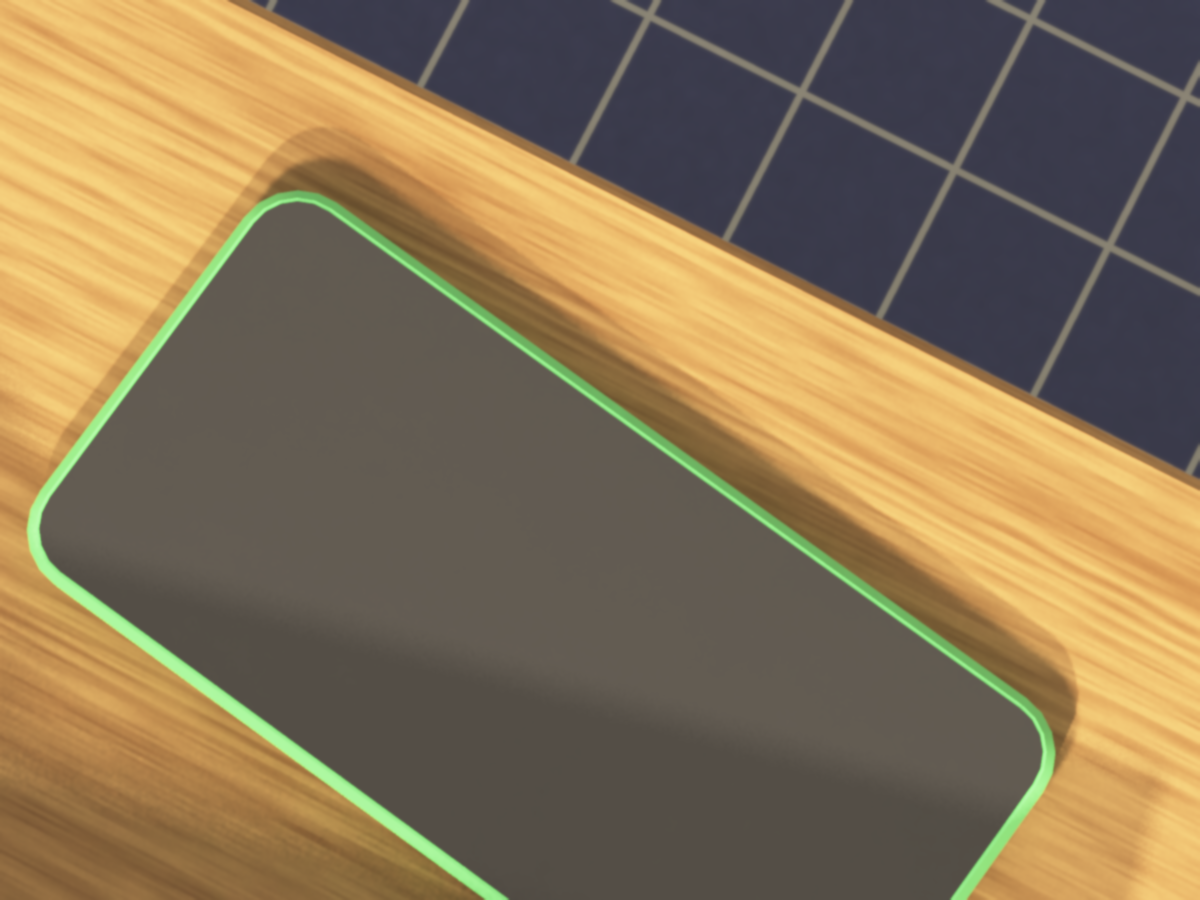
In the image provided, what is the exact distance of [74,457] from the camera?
79.6 cm

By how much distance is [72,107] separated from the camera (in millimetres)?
812

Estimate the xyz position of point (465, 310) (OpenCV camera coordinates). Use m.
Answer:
(-0.022, -0.022, 0.798)

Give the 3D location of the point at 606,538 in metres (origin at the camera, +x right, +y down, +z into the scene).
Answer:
(0.001, 0.014, 0.794)

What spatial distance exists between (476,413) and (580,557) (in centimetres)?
2.8

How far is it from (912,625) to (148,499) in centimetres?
12.3

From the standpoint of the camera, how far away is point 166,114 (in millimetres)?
811

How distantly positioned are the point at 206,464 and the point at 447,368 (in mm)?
41

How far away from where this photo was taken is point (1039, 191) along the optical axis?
5.174ft

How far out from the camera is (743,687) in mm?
790

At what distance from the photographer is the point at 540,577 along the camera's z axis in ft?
2.60

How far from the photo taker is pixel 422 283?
799 mm

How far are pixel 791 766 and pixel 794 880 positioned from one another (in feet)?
0.06

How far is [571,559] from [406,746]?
0.130 feet

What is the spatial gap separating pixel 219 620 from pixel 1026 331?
0.81 meters

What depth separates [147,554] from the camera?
2.604ft

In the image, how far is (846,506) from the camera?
0.80 metres

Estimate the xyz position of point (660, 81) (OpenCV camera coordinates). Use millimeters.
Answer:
(19, -117, 1582)
